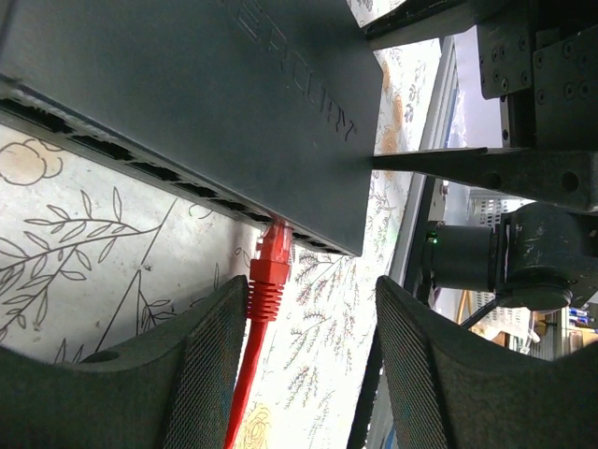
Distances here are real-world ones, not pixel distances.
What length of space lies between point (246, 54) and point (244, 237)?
0.067 m

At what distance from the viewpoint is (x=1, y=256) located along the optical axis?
0.084 m

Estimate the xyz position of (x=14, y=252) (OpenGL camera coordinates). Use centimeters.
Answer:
(-6.0, -0.6, -8.6)

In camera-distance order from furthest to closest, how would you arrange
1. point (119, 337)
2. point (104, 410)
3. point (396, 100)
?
point (396, 100), point (119, 337), point (104, 410)

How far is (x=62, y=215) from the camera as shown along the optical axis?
0.310ft

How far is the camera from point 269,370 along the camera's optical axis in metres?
0.173

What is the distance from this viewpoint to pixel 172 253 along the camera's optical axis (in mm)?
124

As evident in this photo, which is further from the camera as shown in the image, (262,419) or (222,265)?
(262,419)

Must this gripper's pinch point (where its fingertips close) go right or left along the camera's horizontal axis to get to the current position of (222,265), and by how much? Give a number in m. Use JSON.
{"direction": "left", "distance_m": 0.031}

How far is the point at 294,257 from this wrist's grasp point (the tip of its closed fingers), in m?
0.039

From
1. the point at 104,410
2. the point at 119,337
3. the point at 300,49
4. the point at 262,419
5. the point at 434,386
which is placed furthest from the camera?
the point at 262,419

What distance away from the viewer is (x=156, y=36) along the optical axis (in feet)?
0.282

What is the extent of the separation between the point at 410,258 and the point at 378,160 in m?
0.185

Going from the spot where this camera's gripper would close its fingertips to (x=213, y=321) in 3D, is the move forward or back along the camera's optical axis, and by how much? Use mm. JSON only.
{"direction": "back", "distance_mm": 48}

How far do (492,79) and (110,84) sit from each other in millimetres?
181

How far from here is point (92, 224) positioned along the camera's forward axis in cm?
10.1

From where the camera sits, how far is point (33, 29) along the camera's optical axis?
0.221ft

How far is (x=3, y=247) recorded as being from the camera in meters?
0.084

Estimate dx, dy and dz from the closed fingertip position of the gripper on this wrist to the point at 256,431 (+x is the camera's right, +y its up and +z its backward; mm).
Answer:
(-22, -65, -17)

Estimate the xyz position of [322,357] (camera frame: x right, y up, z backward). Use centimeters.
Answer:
(1.3, -7.3, -21.9)

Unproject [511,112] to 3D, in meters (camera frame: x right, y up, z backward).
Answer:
(0.106, 0.056, -0.195)

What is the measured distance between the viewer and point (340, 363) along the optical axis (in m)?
0.240

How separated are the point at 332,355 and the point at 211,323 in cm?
14.5

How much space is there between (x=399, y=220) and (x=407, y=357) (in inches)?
10.08

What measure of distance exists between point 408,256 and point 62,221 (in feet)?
1.012

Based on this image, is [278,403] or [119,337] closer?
[119,337]

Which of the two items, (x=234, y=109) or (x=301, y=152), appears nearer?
(x=234, y=109)
